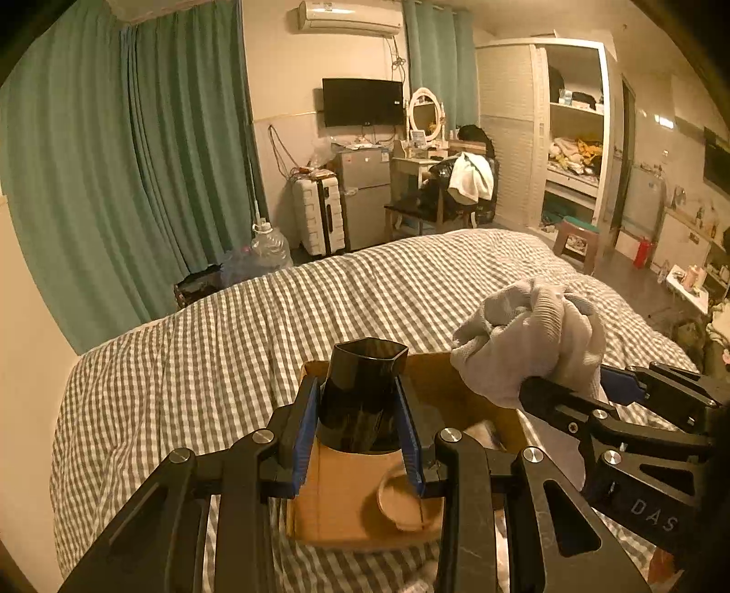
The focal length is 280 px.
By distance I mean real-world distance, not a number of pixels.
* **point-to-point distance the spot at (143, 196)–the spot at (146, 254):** 0.6m.
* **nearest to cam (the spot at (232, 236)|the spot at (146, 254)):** The spot at (146, 254).
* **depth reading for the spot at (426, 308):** 0.5m.
